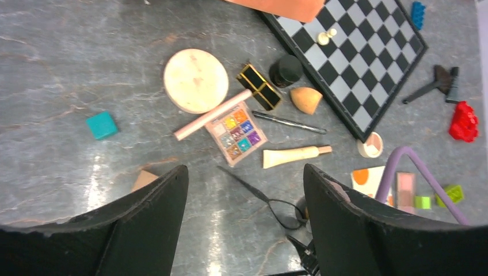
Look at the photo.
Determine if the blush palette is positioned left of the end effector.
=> yes
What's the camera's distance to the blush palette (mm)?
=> 367 mm
